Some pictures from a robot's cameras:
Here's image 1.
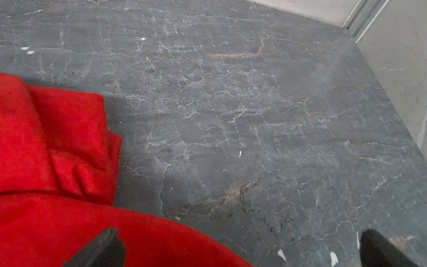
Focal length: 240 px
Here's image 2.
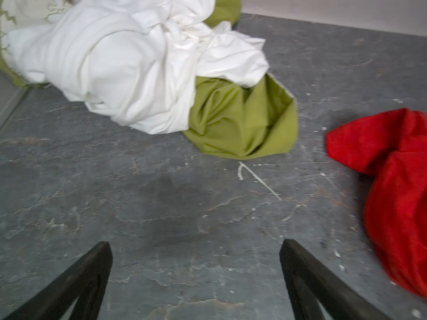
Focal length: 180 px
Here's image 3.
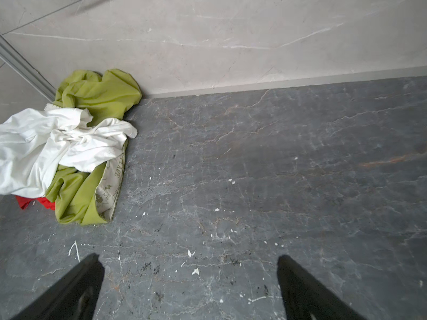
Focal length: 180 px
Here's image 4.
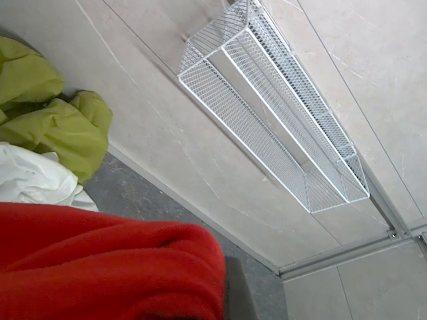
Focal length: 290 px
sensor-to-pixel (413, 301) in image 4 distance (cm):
86
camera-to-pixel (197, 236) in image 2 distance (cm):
21
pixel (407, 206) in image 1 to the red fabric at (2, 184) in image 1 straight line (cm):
34
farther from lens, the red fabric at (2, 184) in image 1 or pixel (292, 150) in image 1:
pixel (292, 150) in image 1
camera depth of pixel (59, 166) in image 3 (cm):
35
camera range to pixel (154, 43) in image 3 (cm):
40
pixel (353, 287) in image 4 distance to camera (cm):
98
